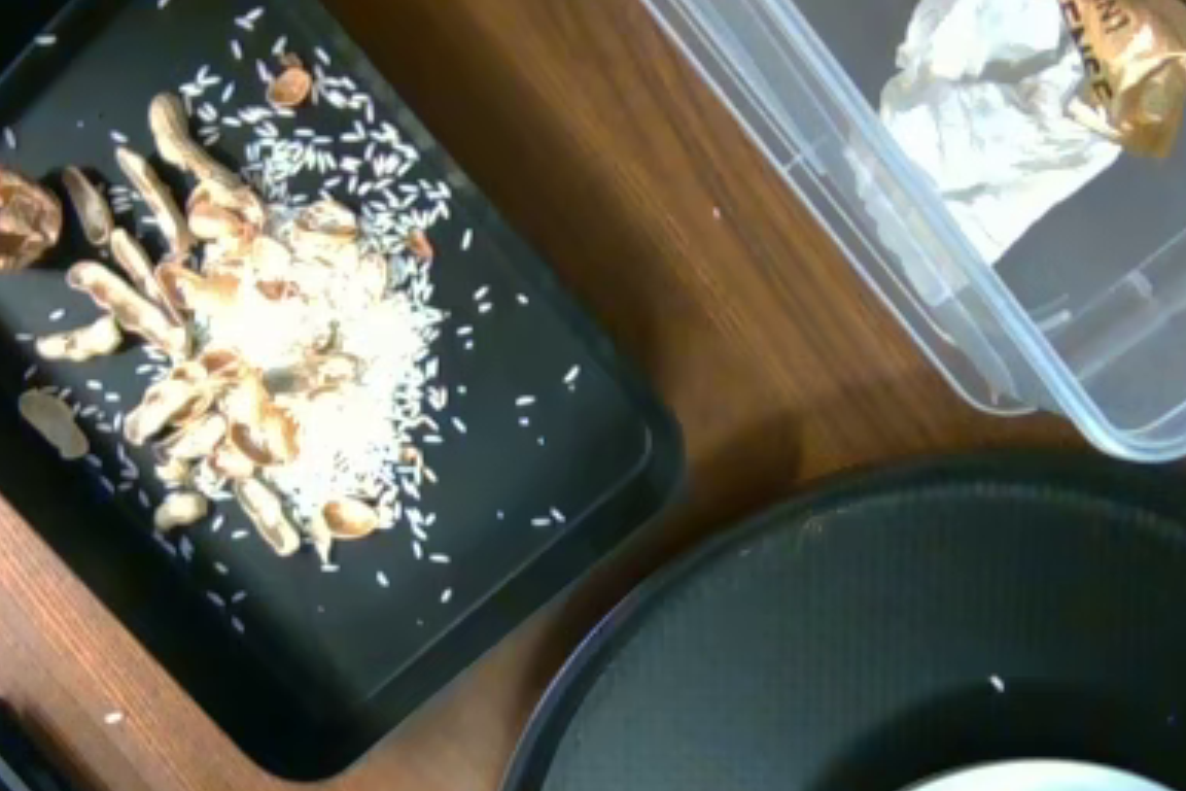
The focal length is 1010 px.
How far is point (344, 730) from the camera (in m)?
0.38
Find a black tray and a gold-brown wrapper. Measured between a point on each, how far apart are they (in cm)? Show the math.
Black tray: pixel (307, 665), depth: about 38.0 cm
Gold-brown wrapper: pixel (1138, 10), depth: about 28.3 cm
Offset across the image: about 32.9 cm
Depth offset = 38.0 - 28.3 = 9.7 cm
Distance = sqrt(offset across the image^2 + depth offset^2) = sqrt(32.9^2 + 9.7^2) = 34.3 cm
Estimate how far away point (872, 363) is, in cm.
34.9
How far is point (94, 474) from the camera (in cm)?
37.0
